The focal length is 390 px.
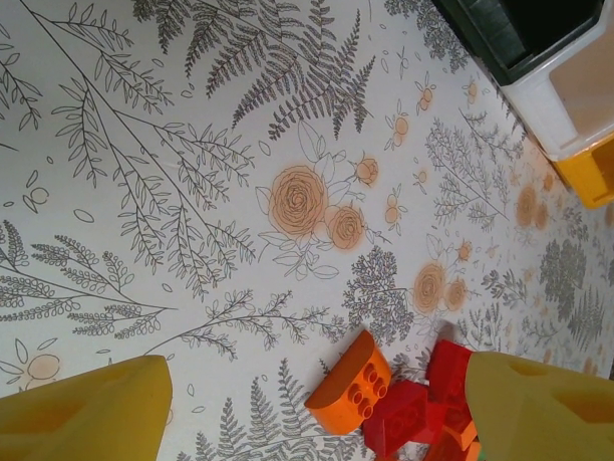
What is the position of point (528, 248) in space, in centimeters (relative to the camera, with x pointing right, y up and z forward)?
(23.7, -1.9, 41.2)

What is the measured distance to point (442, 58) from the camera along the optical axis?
11.27 inches

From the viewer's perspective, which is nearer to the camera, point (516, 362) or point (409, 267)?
point (516, 362)

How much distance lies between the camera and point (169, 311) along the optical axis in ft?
0.60

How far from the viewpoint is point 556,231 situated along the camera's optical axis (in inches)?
17.94

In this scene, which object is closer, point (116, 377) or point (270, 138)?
point (116, 377)

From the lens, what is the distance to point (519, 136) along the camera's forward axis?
1.218 ft

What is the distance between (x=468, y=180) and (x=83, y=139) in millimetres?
282

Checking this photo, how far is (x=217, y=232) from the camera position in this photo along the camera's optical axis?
19.3 cm

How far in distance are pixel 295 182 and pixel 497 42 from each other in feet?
0.58

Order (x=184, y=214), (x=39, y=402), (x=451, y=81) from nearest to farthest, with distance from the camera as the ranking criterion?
(x=39, y=402) < (x=184, y=214) < (x=451, y=81)

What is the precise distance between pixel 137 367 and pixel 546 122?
0.36 m

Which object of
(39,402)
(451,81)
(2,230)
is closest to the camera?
(39,402)

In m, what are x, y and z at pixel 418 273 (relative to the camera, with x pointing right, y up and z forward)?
(0.086, -0.033, 0.298)

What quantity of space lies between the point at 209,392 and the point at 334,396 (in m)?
0.08

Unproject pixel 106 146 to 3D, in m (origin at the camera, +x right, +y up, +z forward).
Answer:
(-0.082, 0.034, 0.159)

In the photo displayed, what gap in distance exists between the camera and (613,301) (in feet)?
2.10

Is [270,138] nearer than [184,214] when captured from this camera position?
No

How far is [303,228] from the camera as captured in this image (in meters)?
0.23

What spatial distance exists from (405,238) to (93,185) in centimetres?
20.3

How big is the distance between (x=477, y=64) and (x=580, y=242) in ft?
1.10

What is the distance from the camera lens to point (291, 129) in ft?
0.70

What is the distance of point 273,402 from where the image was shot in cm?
22.7
